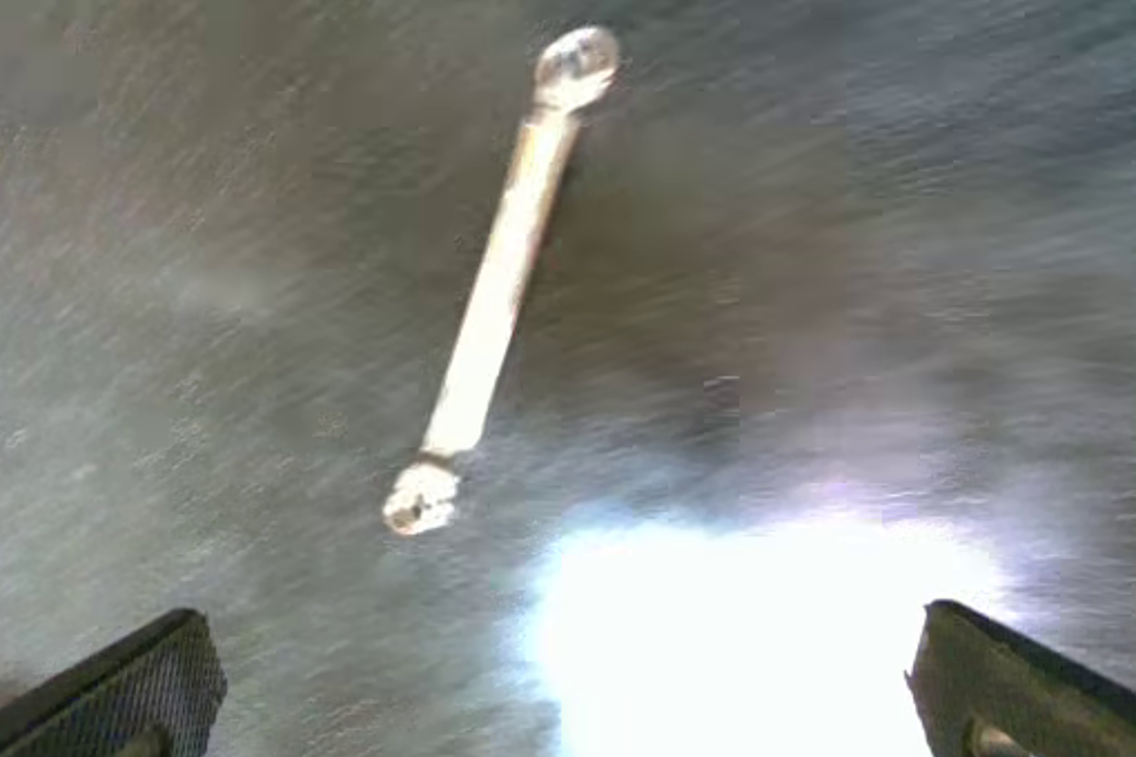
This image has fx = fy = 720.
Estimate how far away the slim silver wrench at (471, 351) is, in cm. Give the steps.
Actual size ≈ 21.0 cm
Edge pixels: (405, 533), (591, 25)
Apparent size = √((591 − 405)² + (533 − 25)²) = 541 px
Depth = focal length × actual size / apparent size = 720 × 21.0 / 541 = 27.9 cm
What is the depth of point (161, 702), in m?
0.088
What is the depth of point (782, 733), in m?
0.258
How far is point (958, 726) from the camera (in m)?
0.079
